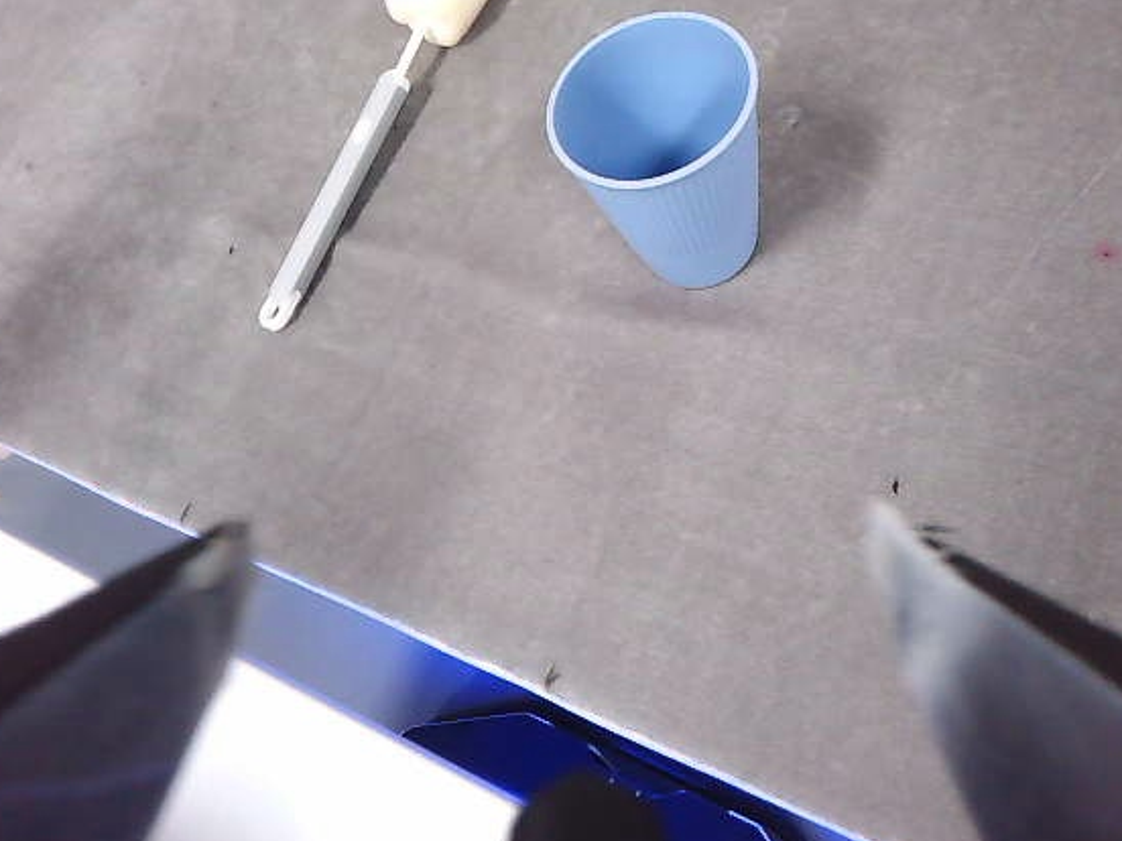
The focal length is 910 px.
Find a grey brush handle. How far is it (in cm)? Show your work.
Position in the image: (381, 108)
Opposite edges: (268, 327), (400, 73)
Size in pixels = √((400 - 268)² + (327 - 73)²) = 286 px
Physical size ≈ 16.6 cm
Distance = focal length · physical size / size in pixels = 910 · 16.6 / 286 = 52.8 cm
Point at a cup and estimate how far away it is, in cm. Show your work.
Position in the image: (651, 112)
Opposite edges: (652, 15), (652, 271)
Size in pixels = 271 - 15 = 256 px
Physical size ≈ 11.1 cm
Distance = focal length · physical size / size in pixels = 910 · 11.1 / 256 = 39.5 cm
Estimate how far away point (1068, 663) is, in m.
0.09
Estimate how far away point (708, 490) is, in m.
0.40
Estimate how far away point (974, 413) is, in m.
0.37
